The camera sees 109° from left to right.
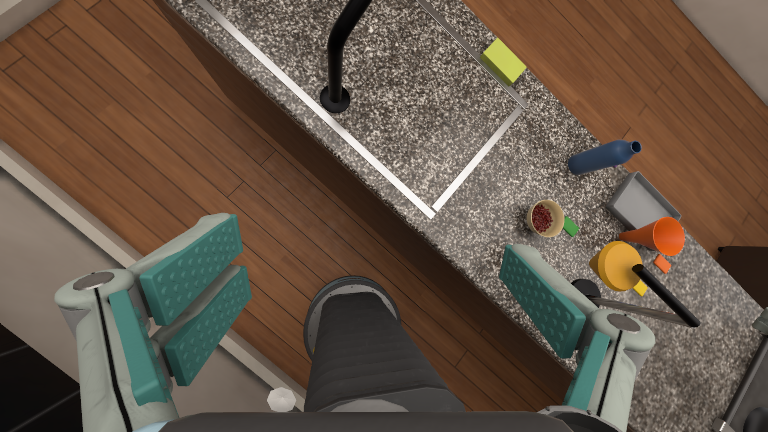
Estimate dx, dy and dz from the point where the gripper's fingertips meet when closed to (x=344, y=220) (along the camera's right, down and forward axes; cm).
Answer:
(-23.7, 0.7, 156.2)

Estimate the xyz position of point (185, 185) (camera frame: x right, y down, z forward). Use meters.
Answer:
(-1.112, -0.171, 1.555)

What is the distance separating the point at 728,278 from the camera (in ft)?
3.185

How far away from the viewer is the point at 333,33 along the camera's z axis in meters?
0.531

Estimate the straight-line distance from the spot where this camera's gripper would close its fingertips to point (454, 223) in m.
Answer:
0.710

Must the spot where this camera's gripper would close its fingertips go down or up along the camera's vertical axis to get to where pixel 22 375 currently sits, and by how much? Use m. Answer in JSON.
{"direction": "down", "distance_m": 0.299}

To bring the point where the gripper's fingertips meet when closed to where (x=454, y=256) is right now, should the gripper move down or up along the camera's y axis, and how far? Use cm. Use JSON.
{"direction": "down", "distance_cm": 9.7}

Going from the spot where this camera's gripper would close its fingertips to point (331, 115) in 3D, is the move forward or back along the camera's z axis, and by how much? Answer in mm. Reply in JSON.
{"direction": "forward", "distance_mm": 641}

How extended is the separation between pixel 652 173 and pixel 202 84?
3.187 meters

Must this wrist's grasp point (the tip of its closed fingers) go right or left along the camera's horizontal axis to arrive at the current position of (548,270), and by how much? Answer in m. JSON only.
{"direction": "right", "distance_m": 0.068}

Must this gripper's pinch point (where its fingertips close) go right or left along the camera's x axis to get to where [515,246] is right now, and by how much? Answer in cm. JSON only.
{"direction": "right", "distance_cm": 6.3}

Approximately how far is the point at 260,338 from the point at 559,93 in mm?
2586

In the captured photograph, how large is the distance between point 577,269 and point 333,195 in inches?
49.81

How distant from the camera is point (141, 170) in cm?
152.2

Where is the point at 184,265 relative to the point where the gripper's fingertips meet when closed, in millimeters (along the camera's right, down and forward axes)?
(-60, -5, -42)

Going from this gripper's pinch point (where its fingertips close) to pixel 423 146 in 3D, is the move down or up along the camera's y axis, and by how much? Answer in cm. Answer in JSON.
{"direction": "up", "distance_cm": 22.4}

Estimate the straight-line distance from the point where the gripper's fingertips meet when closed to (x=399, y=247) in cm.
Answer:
135.1

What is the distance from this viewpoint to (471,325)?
5.842ft

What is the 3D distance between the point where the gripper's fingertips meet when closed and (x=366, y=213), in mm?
1213

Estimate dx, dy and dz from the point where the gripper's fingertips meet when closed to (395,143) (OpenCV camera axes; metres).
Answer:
(0.037, -0.229, 0.666)
